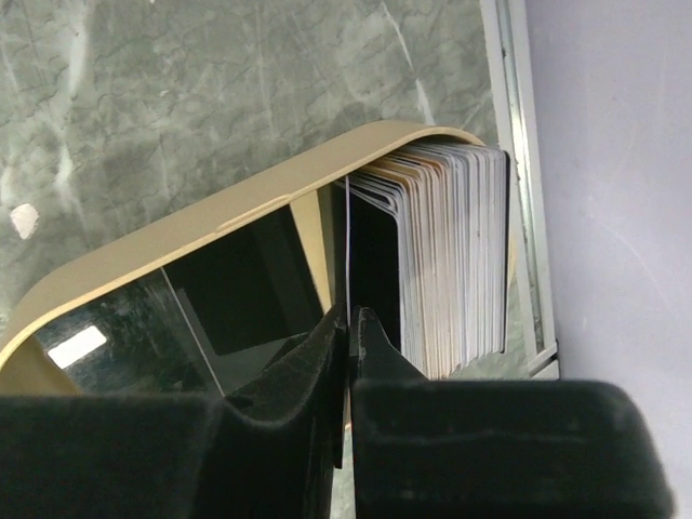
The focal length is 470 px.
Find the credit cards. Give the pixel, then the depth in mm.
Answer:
(450, 254), 172 mm

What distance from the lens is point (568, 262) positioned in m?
0.316

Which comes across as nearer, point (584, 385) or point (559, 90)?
point (584, 385)

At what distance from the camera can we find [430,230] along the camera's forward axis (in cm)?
16.5

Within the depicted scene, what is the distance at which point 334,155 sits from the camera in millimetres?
170

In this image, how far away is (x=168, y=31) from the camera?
0.154m

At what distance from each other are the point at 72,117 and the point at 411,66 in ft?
0.419

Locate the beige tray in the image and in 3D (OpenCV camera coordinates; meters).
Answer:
[174,229], at (-0.056, -0.010, 0.156)

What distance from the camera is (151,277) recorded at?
0.575 feet

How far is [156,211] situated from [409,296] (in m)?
0.096

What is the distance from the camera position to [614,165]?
25.1 centimetres

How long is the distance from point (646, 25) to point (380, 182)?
5.86 inches

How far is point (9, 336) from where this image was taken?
0.438 feet

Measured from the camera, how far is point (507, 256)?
0.186 meters

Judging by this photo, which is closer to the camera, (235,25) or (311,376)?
(311,376)

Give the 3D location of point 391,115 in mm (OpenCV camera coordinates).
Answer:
(20, -62, 200)

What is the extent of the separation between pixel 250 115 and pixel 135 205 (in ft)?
0.171

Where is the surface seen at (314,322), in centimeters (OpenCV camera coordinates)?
(-1.4, 2.8, 21.2)
